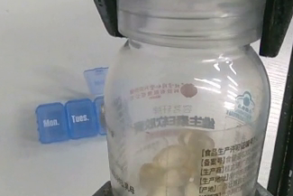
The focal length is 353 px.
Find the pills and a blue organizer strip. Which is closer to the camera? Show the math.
Pills: pixel (170, 172), depth ≈ 10.0 cm
Blue organizer strip: pixel (70, 119), depth ≈ 35.0 cm
Depths: 10.0 < 35.0
Closer: pills
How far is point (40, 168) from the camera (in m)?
0.36
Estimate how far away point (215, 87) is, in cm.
9.1
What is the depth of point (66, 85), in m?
0.37
